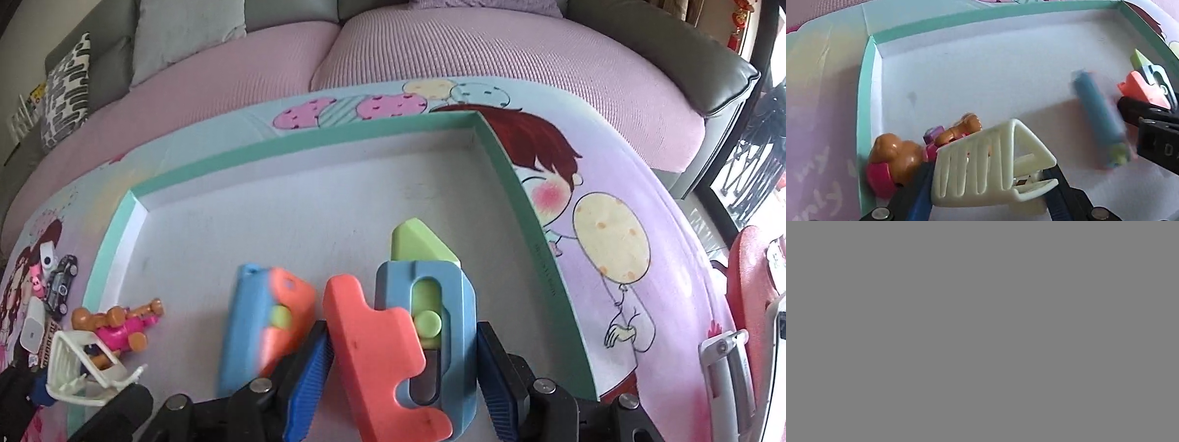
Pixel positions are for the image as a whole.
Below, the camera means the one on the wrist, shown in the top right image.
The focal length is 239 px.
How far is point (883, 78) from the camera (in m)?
0.20
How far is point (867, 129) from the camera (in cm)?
15.2
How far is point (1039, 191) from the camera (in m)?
0.09
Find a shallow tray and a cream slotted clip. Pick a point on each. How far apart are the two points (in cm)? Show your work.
Shallow tray: at (864, 89), depth ≈ 16.7 cm
Cream slotted clip: at (984, 170), depth ≈ 9.5 cm
Difference across the image ≈ 10.2 cm
Depth difference = 16.7 − 9.5 = 7.2 cm
Straight-line distance = √(difference across the image² + depth difference²) = √(10.2² + 7.2²) = 12.5 cm
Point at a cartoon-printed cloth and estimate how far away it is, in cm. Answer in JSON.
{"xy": [806, 57], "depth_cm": 22.8}
